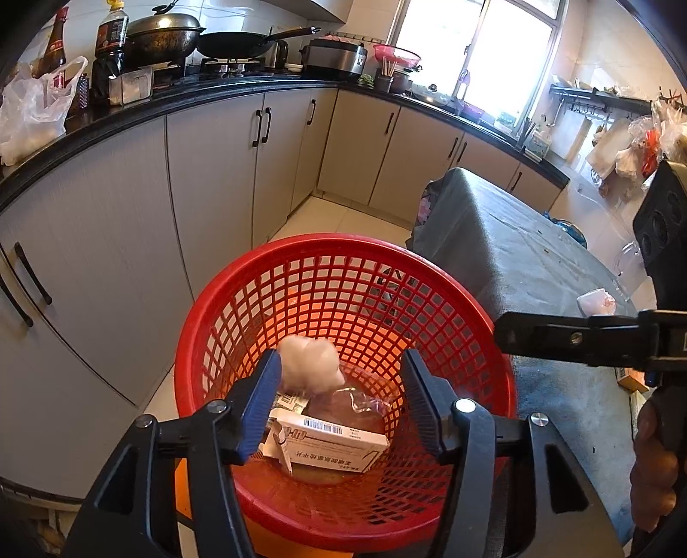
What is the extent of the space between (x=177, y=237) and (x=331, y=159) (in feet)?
3.786

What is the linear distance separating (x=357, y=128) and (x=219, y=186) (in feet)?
3.180

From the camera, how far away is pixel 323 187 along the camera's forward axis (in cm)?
160.9

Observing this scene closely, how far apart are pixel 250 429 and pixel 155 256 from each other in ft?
2.000

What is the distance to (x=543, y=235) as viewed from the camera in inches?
15.53

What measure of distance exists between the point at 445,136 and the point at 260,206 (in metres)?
1.027

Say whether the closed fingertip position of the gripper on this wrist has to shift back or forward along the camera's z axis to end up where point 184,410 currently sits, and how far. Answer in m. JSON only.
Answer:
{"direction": "back", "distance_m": 0.038}

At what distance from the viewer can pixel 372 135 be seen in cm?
129.3

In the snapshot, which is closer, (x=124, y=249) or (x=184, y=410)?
(x=184, y=410)

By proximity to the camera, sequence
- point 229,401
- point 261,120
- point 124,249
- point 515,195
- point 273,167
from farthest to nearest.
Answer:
point 515,195, point 273,167, point 261,120, point 124,249, point 229,401

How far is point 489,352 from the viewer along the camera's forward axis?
165mm

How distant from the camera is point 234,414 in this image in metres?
0.070

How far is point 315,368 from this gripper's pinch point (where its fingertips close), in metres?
0.100

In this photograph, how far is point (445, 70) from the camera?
1.281 m

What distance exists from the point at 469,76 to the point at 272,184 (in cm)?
139.1

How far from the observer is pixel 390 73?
107.4 centimetres

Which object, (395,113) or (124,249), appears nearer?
(124,249)

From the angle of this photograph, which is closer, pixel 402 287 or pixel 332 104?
pixel 402 287

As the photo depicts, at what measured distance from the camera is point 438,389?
0.275ft

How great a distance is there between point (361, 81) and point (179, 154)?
1281mm

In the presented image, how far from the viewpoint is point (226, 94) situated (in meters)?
0.475

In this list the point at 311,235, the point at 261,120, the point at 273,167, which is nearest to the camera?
the point at 311,235

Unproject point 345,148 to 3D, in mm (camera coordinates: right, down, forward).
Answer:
(23, -797, 1391)

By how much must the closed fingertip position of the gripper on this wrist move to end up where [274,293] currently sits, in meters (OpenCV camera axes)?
(-0.051, -0.028, 0.066)

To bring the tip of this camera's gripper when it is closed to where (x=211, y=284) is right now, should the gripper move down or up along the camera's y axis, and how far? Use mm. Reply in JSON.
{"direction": "up", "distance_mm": 35}

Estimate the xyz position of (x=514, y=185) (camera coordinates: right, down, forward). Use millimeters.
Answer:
(992, -576, 1196)

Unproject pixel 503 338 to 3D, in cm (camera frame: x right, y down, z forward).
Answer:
(6.9, 2.3, 9.6)
